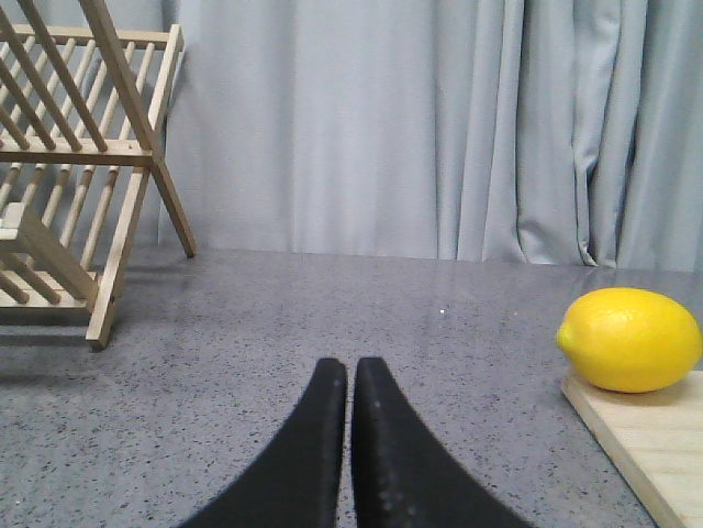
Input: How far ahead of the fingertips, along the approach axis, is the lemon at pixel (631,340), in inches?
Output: 7 in in the pointing direction.
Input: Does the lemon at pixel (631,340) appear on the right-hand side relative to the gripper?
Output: yes
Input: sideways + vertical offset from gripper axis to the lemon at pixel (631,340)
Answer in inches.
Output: The gripper should go 6 in to the right and 4 in down.
